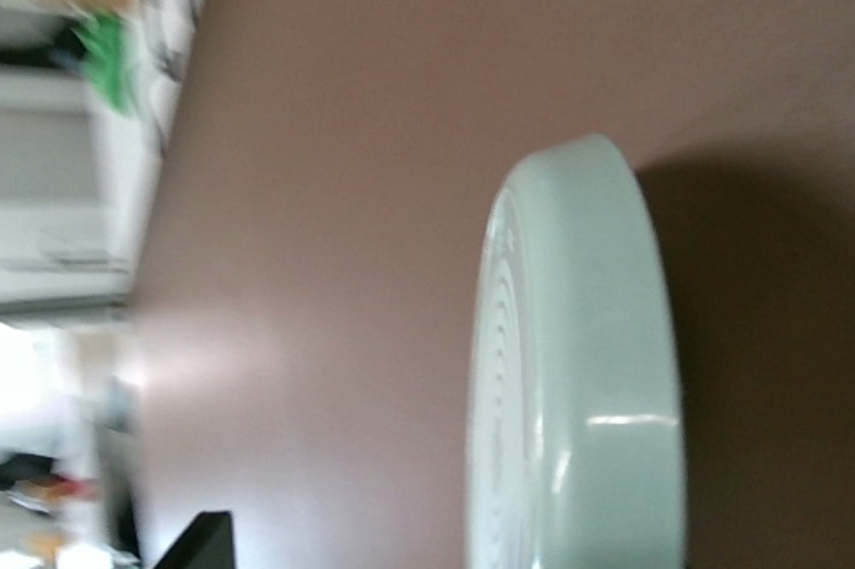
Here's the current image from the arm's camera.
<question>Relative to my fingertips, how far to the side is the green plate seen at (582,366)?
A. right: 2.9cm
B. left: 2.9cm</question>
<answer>A.</answer>
